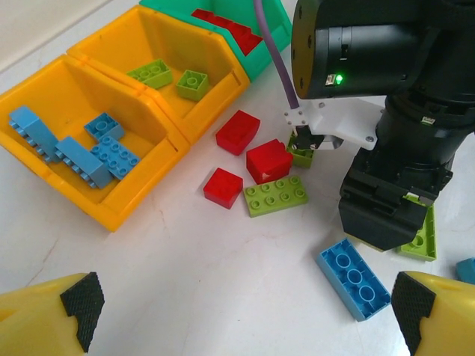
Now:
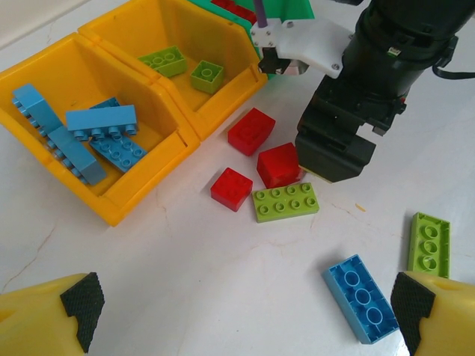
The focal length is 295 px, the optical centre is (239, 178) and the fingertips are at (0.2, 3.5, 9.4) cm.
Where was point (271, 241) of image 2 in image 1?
[265, 233]
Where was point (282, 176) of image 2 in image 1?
[271, 171]
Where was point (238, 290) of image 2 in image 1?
[237, 282]
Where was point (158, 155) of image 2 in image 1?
[151, 162]
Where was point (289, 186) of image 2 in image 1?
[278, 180]
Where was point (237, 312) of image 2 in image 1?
[237, 303]
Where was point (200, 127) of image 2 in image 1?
[188, 132]
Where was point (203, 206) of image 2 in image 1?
[197, 206]
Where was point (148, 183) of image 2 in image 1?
[143, 188]
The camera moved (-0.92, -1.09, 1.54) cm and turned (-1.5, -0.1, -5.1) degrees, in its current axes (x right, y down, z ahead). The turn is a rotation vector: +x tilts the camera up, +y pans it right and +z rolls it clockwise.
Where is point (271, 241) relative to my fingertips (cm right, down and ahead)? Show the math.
Same point in image 1: (265, 233)
Lens distortion: small
With the camera's turn undone = (265, 233) rotated by (1.5, 0.1, 5.1) degrees = (261, 227)
Disparity in y = 227 − 241 = -14 px
Pixels from centre = 227 − 178 = 49 px
Depth = (focal length × move down − pixels from centre × move ahead) / disparity = (295 × (-1.09) − 49 × 1.54) / (-14) = (-321.55 − 75.46) / (-14) = -397.01 / (-14) = 28.4 cm
Right of the camera = (x − centre x) × depth / focal length = (271 − 239) × 28.4 / 295 = 3.1 cm
Down from the camera = (y − centre y) × depth / focal length = (241 − 178) × 28.4 / 295 = 6.1 cm
Offset = (right, down, depth) − fingertips = (3.1, 6.1, 28.4) − (0.2, 3.5, 9.4) = (2.9, 2.6, 19.0) cm
Would the fingertips close on that exact spot? no
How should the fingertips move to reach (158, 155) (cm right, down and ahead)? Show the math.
Same point in image 1: (151, 162)
Lens distortion: small
With the camera's turn undone = (151, 162) rotated by (1.5, 0.1, 5.1) degrees = (153, 147)
Disparity in y = 147 − 155 = -8 px, too small to triangulate
Estimated depth ≈ 28.4 cm
Right of the camera = (x − centre x) × depth / focal length = (158 − 239) × 28.4 / 295 = -7.8 cm
Down from the camera = (y − centre y) × depth / focal length = (155 − 178) × 28.4 / 295 = -2.2 cm
Offset = (right, down, depth) − fingertips = (-7.8, -2.2, 28.4) − (0.2, 3.5, 9.4) = (-8.0, -5.7, 19.0) cm
Would the fingertips close on that exact spot? no
